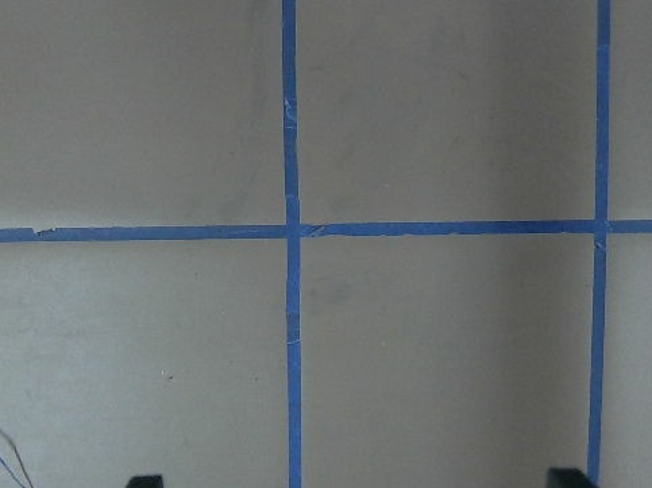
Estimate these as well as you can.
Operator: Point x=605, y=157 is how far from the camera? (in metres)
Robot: 0.490 metres
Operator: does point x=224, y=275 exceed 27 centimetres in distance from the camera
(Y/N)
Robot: Y
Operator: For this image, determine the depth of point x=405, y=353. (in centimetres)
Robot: 48.5 centimetres
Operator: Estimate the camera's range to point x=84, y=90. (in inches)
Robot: 17.8 inches
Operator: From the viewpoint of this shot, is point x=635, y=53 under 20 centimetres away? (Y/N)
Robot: N
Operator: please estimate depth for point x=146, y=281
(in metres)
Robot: 0.465 metres
